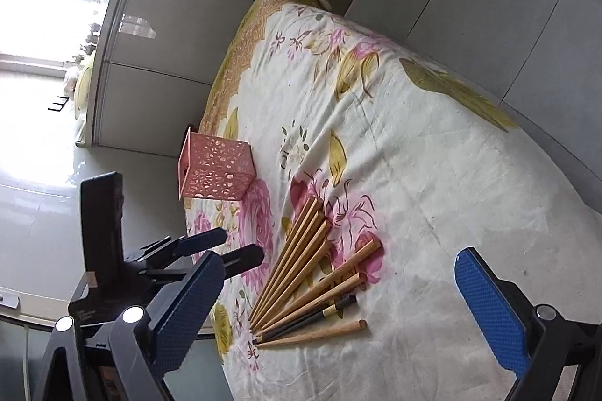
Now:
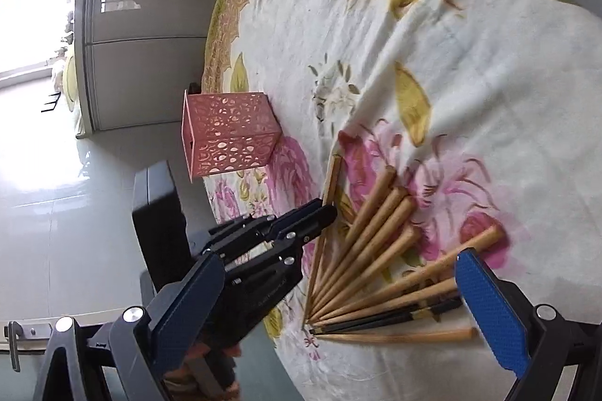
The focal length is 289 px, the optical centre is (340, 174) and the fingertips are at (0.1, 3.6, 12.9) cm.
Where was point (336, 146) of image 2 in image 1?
[289, 187]
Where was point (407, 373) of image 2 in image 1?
[321, 370]
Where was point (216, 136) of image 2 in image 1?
[205, 168]
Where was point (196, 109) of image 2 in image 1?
[194, 144]
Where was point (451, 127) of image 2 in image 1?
[355, 174]
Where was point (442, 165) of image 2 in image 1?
[348, 200]
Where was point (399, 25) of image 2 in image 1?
[337, 105]
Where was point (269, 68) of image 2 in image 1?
[255, 124]
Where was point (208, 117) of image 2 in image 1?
[202, 152]
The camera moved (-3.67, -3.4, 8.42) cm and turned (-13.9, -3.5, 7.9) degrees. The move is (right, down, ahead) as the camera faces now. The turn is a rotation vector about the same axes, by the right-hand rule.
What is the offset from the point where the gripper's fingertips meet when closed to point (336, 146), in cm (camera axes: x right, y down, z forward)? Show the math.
Match in image 1: (289, 187)
Lens distortion: small
Corrected for the turn = (289, 187) rotated by (13.9, 3.5, -7.9) degrees = (304, 122)
Shift in x = 304 - 336 = -32 px
Pixels from centre = 304 - 340 = -36 px
Depth = (focal length · move right - pixels from centre · move ahead) / shift = (289 · (-3.67) - (-36) · 8.42) / (-32) = (-1060.63 - (-303.12)) / (-32) = -757.51 / (-32) = 23.7 cm
Right of the camera = (x - centre x) · depth / focal length = (336 - 340) · 23.7 / 289 = -0.3 cm
Down from the camera = (y - centre y) · depth / focal length = (146 - 174) · 23.7 / 289 = -2.3 cm
Offset = (right, down, depth) - fingertips = (-0.3, -2.3, 23.7) - (0.1, 3.6, 12.9) = (-0.4, -5.9, 10.8) cm
Is that point where the fingertips would close? no
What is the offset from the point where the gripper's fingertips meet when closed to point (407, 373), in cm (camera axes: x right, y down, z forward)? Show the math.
Match in image 1: (321, 370)
Lens distortion: large, but it mostly cancels out here
Corrected for the turn = (321, 370) rotated by (13.9, 3.5, -7.9) degrees = (359, 280)
Shift in y = 280 - 373 = -93 px
Pixels from centre = 280 - 174 = 106 px
Depth = (focal length · move down - pixels from centre · move ahead) / shift = (289 · (-3.4) - 106 · 8.42) / (-93) = (-982.6 - 892.52) / (-93) = -1875.12 / (-93) = 20.2 cm
Right of the camera ≈ 5.9 cm
Down from the camera ≈ 17.3 cm
Offset = (right, down, depth) - fingertips = (5.9, 17.3, 20.2) - (0.1, 3.6, 12.9) = (5.8, 13.7, 7.3) cm
Is that point where the fingertips would close? no
